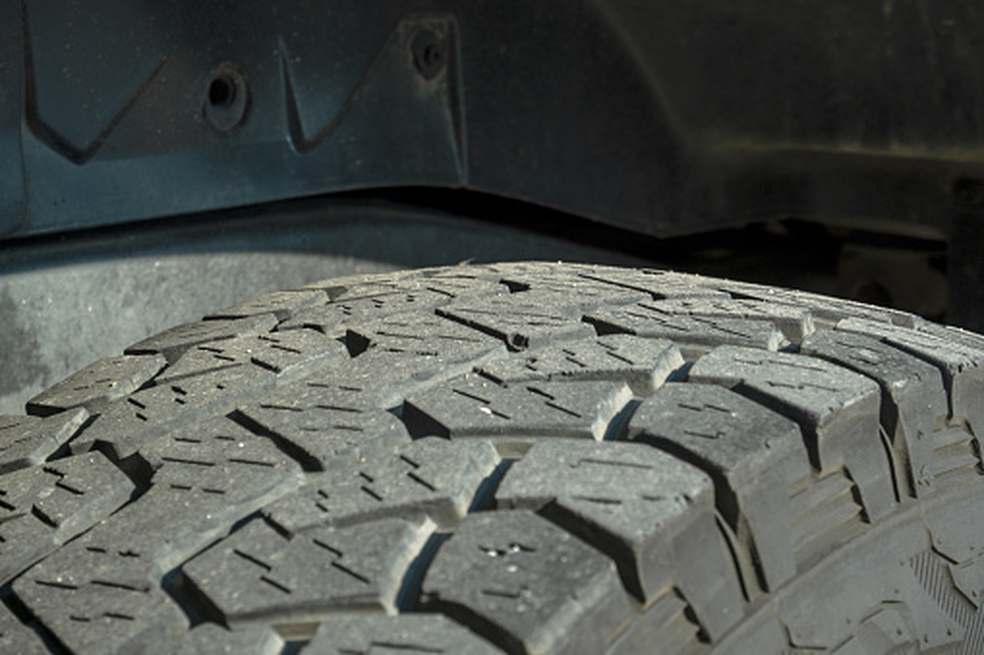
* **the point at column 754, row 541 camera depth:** 40.2 centimetres
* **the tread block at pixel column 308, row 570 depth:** 36.6 centimetres
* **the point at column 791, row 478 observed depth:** 41.6 centimetres
